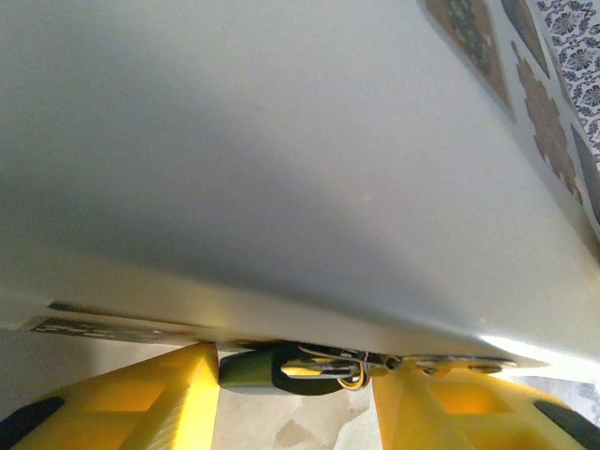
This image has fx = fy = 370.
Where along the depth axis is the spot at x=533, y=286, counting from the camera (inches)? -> 3.0 inches
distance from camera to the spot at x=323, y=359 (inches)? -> 3.1 inches
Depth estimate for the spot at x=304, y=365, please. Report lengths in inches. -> 3.1 inches
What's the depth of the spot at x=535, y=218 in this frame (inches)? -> 3.3 inches
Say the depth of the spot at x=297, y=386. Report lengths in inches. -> 3.2 inches
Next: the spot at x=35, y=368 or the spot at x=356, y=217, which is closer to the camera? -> the spot at x=356, y=217
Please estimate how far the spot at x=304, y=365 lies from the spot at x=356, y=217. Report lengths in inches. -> 1.7 inches
